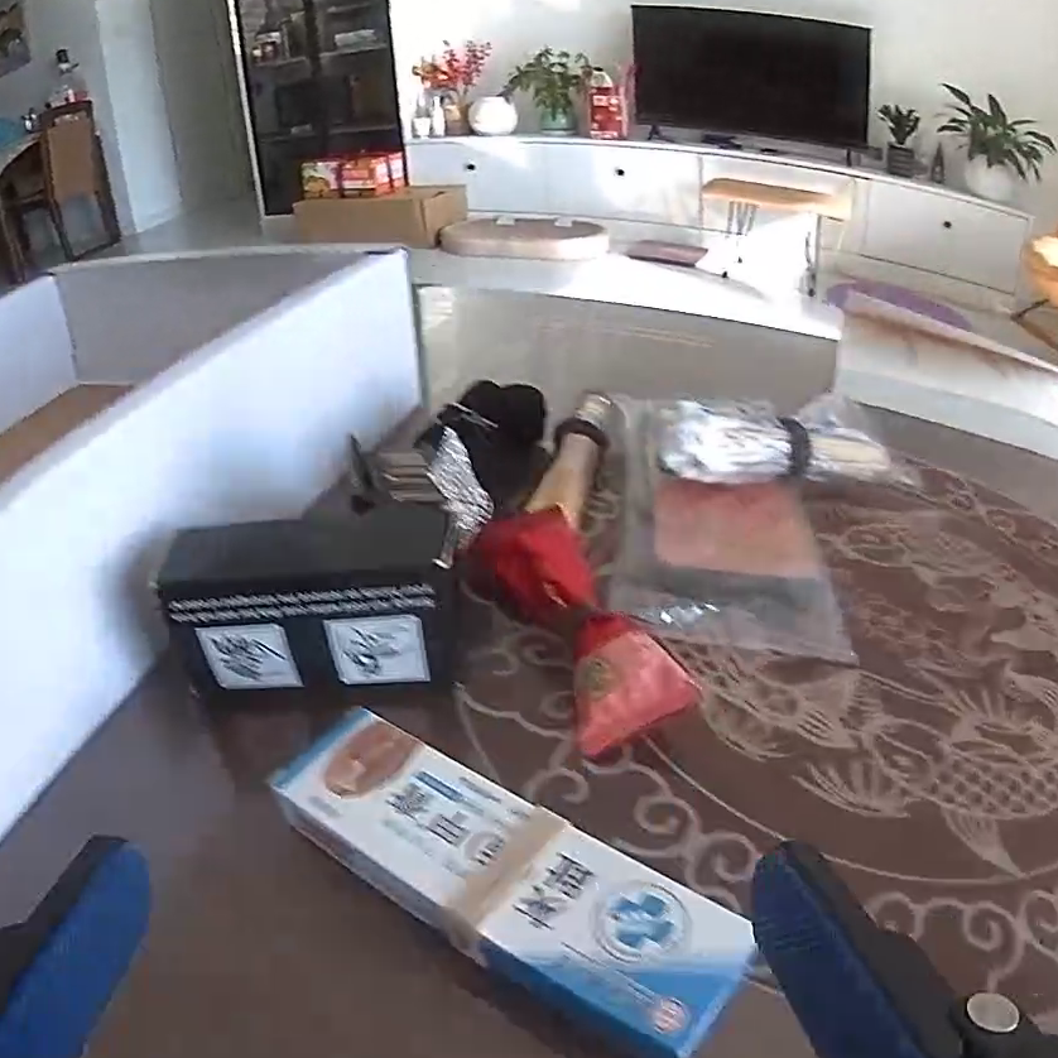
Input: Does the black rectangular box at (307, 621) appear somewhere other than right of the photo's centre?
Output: yes
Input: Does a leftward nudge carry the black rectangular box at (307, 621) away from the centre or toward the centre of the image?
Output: away from the centre
